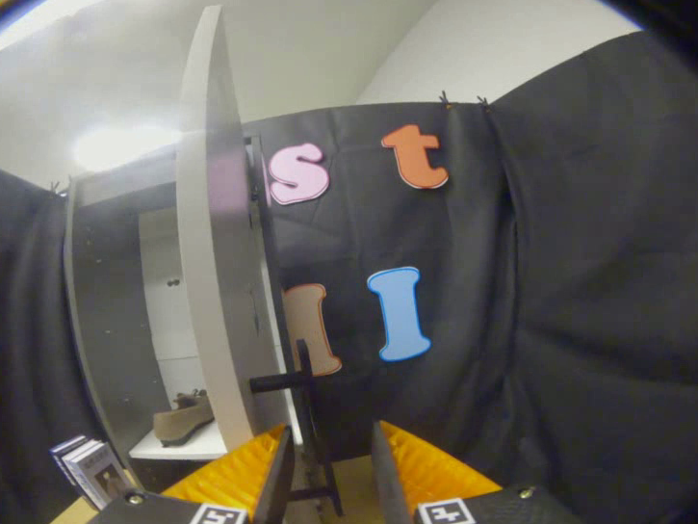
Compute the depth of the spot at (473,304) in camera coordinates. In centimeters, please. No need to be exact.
79 cm.
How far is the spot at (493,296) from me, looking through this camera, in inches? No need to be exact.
The spot at (493,296) sits about 32 in away.
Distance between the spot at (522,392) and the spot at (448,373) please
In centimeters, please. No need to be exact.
25 cm
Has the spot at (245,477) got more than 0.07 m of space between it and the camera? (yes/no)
yes
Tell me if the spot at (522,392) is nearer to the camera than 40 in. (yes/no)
yes
